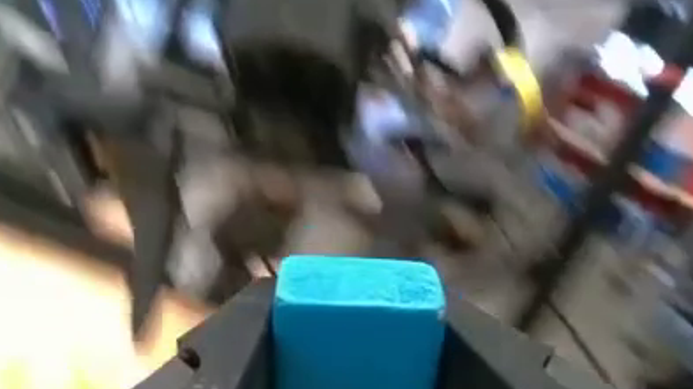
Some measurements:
1. Estimate depth: the spot at pixel 34,162. No need to be exact.
It's 76cm away.
2. Estimate depth: the spot at pixel 46,361. No need to be exact.
It's 51cm away.
3. Estimate depth: the spot at pixel 163,175. No need to be exact.
It's 22cm away.
